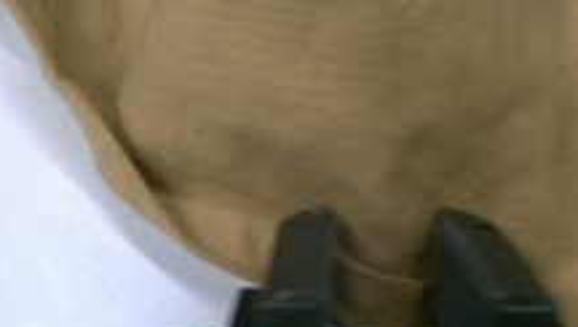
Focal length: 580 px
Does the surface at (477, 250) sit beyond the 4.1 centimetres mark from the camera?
yep

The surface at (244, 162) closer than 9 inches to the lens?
yep

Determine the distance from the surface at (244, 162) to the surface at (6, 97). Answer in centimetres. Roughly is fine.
7 centimetres

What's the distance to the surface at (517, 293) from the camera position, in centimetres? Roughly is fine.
That's 7 centimetres.

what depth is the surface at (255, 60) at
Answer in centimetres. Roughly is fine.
9 centimetres.

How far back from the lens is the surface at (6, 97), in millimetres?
That's 133 millimetres.

